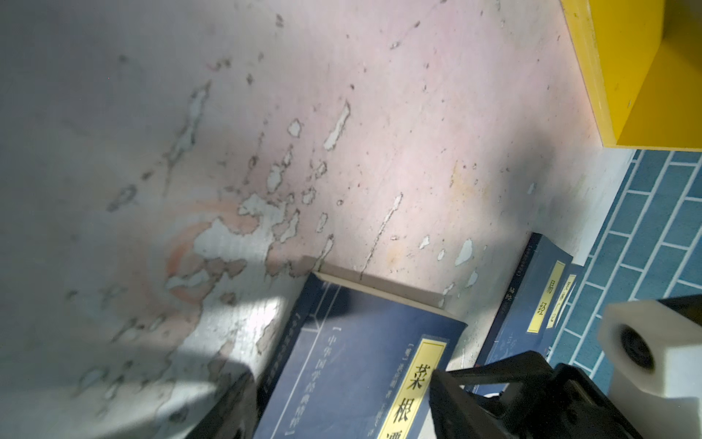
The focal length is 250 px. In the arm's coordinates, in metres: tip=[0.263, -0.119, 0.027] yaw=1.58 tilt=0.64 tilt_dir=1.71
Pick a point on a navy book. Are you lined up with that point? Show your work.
Navy book: at (364, 345)
Going straight down, the gripper lands at: (327, 368)
Error right in the image ≈ 0.019 m
Error up in the image ≈ 0.001 m
Image right, in the arm's axes = (cos(yaw), sin(yaw)) = (cos(1.58), sin(1.58)) = (-0.009, 1.000)
Image up, in the arm's axes = (-sin(yaw), cos(yaw)) = (-1.000, -0.009)
Move = error right · image right + error up · image up = 0.019 · (-0.009, 1.000) + 0.001 · (-1.000, -0.009) = (-0.001, 0.019) m
Target = tip + move = (0.263, -0.119) + (-0.001, 0.019) = (0.262, -0.100) m
Length of the move = √((-0.001)² + 0.019²) = 0.019 m
Lined up (within 0.02 m)? 0.019 < 0.02, so yes
